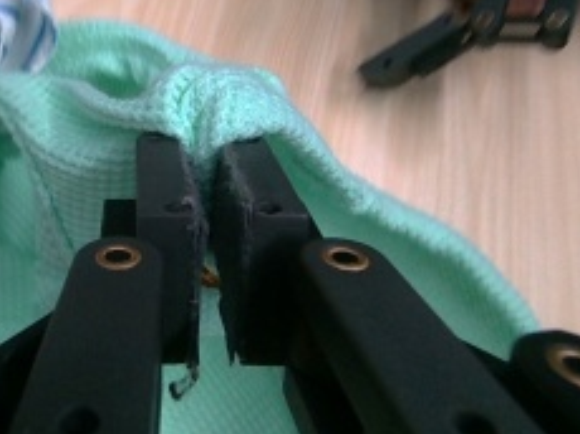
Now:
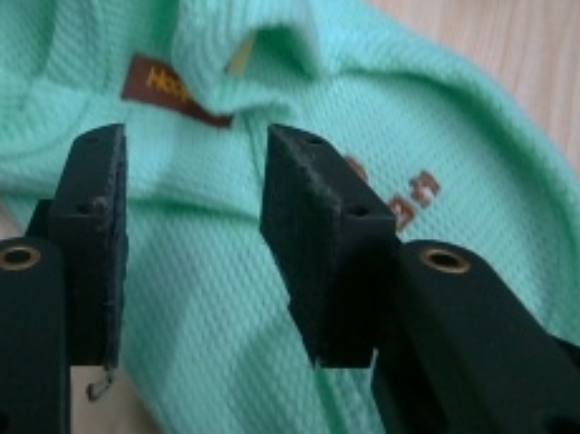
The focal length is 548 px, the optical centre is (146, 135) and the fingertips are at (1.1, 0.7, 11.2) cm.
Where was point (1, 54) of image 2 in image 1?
[24, 243]
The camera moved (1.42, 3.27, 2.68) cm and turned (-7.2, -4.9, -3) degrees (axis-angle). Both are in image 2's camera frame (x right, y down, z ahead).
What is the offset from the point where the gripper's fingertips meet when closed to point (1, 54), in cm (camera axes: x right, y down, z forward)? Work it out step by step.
Same point in image 1: (24, 243)
Lens distortion: small
With the camera's turn undone = (24, 243) rotated by (7.2, 4.9, 3) degrees = (70, 167)
Disparity in y = 167 - 54 = 113 px
Pixels from centre = 167 - 135 = 32 px
Depth = (focal length * move down - pixels from centre * move ahead) / disparity = (548 * 3.27 - 32 * 2.68) / 113 = (1791.96 - 85.76) / 113 = 1706.2 / 113 = 15.1 cm
Right of the camera = (x - centre x) * depth / focal length = (1 - 146) * 15.1 / 548 = -4.0 cm
Down from the camera = (y - centre y) * depth / focal length = (54 - 135) * 15.1 / 548 = -2.2 cm
From the fingertips = (right, down, depth) - fingertips = (-4.0, -2.2, 15.1) - (1.1, 0.7, 11.2) = (-5.1, -2.9, 3.9) cm
Between the fingers? no
